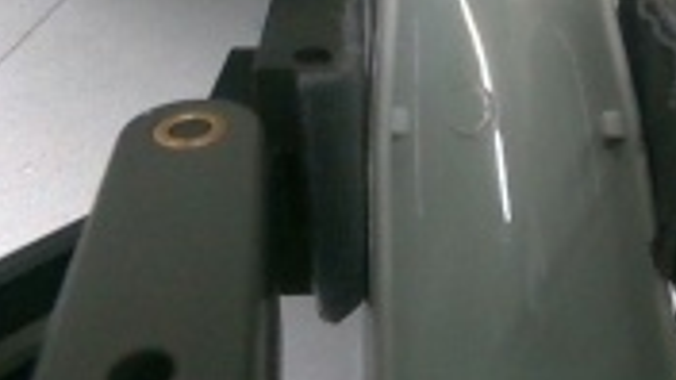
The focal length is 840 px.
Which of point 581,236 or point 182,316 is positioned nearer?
point 182,316

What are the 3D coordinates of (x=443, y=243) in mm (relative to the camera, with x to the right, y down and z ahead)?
(11, 5, 87)

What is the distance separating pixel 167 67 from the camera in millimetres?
125

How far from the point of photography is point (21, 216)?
0.120m

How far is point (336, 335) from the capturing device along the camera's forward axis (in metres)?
0.125

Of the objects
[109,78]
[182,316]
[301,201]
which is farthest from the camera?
[109,78]

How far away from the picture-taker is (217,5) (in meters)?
0.127

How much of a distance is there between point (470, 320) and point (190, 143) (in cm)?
3.2

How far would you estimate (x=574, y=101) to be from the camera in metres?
0.091

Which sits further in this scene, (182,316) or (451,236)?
(451,236)

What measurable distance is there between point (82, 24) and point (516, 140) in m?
0.068

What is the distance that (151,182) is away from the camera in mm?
72

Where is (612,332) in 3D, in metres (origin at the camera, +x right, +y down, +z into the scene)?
(0.027, 0.014, 0.082)

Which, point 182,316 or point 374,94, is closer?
point 182,316

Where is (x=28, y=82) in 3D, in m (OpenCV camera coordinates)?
(-0.043, -0.016, 0.122)

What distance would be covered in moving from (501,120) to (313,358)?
2.04 inches

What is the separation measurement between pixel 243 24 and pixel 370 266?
0.178 feet

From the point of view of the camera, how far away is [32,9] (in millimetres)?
123

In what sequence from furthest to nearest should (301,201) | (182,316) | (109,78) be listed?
(109,78) → (301,201) → (182,316)

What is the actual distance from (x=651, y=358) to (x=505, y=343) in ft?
0.047

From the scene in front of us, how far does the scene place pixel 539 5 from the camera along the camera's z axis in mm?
95

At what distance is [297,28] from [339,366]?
2.31 inches

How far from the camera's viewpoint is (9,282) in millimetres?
75
